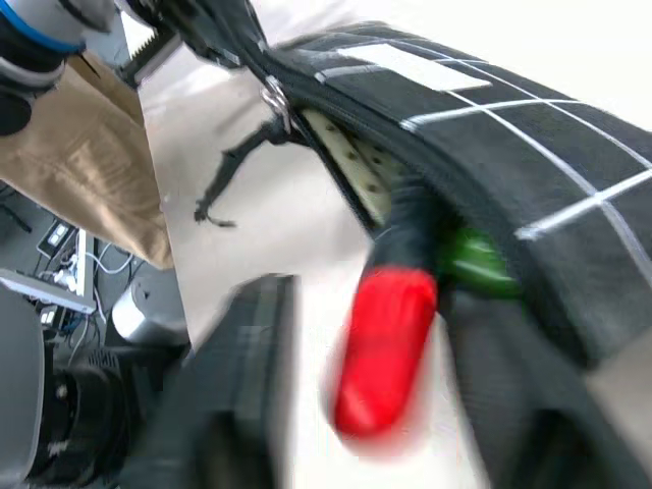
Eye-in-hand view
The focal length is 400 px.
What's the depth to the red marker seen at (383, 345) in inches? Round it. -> 3 inches
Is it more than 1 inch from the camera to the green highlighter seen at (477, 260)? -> yes
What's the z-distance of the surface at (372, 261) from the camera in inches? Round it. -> 3 inches
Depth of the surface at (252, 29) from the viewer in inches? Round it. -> 7 inches
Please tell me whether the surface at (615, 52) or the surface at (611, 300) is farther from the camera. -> the surface at (615, 52)
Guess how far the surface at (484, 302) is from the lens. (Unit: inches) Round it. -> 3 inches
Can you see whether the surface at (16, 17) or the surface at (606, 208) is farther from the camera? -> the surface at (16, 17)
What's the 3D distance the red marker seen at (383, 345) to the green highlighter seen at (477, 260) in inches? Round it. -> 1 inch
